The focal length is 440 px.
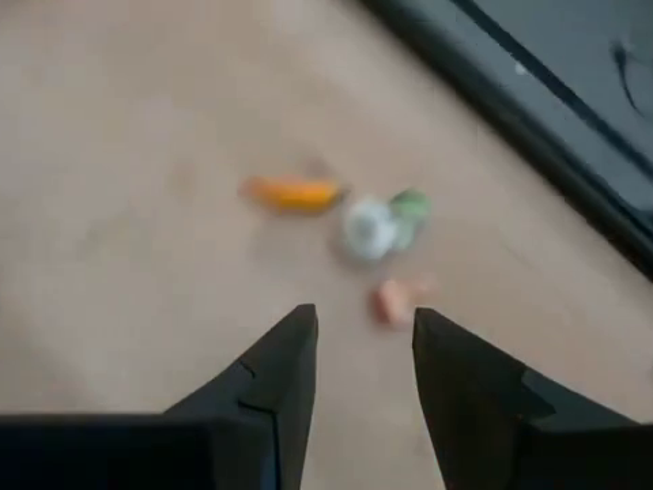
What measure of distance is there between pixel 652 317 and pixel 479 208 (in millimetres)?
143

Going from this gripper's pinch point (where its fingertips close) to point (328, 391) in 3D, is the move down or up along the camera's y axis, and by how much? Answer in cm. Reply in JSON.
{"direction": "down", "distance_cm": 6.2}

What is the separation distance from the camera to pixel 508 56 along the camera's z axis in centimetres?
34.5

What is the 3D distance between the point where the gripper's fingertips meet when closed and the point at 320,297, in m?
0.15

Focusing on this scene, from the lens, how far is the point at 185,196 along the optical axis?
0.857ft

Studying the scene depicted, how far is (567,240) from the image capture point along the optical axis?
1.006ft

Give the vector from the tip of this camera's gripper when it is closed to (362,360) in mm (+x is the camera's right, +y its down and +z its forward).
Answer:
(10, 47, 145)

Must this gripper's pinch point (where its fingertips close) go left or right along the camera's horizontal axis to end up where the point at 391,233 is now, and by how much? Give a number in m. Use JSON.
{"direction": "right", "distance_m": 0.027}

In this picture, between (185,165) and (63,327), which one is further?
(185,165)

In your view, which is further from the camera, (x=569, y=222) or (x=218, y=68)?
(x=569, y=222)

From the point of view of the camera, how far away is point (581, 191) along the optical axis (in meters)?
0.31

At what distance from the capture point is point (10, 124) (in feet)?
0.83

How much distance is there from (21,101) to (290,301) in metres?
0.20

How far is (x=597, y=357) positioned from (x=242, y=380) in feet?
0.96

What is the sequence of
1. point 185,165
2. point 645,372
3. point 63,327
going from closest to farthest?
point 63,327 < point 185,165 < point 645,372

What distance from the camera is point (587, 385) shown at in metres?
0.28

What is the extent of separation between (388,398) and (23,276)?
20.8cm

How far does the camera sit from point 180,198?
0.26 meters

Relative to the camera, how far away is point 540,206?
0.31m

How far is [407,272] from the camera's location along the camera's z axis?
0.28 meters

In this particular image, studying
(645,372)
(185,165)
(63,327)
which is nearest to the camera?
(63,327)

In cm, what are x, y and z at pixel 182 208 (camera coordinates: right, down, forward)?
(-8.4, -2.1, 25.9)

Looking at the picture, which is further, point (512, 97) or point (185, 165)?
point (512, 97)

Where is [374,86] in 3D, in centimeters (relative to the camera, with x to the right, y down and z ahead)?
(3.4, -11.2, 31.2)

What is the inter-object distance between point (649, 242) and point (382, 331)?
7.90 inches

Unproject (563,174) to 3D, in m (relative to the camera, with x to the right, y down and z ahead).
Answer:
(0.166, -0.049, 0.307)

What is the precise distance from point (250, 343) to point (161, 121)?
0.481ft
